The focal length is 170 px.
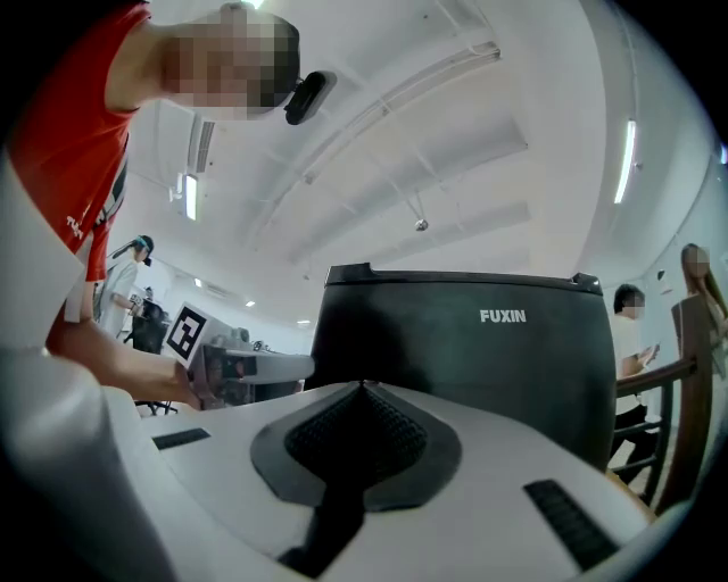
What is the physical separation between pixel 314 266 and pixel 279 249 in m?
1.244

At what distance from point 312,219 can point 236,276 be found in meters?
4.348

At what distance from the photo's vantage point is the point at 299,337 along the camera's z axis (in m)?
7.311

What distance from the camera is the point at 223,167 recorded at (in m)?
2.000

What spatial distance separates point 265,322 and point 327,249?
468.5 cm

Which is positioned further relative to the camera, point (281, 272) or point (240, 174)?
point (281, 272)

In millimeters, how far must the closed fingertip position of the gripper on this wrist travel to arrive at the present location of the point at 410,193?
2999

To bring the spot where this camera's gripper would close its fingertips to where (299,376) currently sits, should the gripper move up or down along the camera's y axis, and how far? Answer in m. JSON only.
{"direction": "down", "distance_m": 0.047}

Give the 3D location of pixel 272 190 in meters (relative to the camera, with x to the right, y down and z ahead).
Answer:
(-1.600, -1.816, 2.553)

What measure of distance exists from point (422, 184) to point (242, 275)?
6111mm

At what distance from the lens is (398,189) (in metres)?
1.930

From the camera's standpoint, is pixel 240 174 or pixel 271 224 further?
pixel 271 224

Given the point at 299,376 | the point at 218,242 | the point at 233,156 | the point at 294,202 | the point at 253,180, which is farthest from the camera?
the point at 218,242

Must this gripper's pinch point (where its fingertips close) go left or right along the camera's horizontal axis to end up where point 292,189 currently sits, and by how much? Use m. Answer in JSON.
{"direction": "left", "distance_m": 1.113}

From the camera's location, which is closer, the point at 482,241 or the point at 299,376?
the point at 299,376

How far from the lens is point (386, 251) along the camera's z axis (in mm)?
4286

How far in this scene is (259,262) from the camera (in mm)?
4653

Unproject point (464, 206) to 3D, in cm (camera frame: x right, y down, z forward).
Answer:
(186.3, -159.6, 268.1)

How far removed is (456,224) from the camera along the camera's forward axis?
10.214 feet

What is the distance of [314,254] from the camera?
4.305 m

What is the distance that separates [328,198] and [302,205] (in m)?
0.568

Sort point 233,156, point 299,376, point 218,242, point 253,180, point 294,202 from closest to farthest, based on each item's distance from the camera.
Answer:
point 299,376
point 233,156
point 253,180
point 294,202
point 218,242

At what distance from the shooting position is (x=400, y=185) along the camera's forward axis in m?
2.500

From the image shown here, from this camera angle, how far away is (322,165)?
206.0cm

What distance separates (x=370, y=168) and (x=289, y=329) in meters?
6.886

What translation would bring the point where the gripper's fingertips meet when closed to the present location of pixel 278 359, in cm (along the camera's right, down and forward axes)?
(-9.1, 2.4, 7.3)

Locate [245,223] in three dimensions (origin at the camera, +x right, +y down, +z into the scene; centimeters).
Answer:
(-270.0, -159.9, 331.1)
